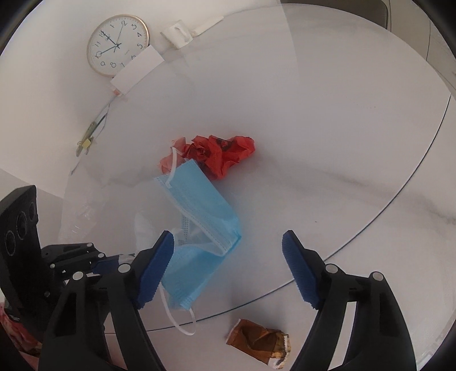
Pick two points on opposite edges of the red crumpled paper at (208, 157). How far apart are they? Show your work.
Real size ~ 7.6 cm
Edges: (177, 158), (247, 157)
Apparent size = sqrt((247 - 177)**2 + (158 - 157)**2) = 70 px
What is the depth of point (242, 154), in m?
0.17
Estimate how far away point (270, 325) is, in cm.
12.4
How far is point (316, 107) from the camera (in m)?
0.18
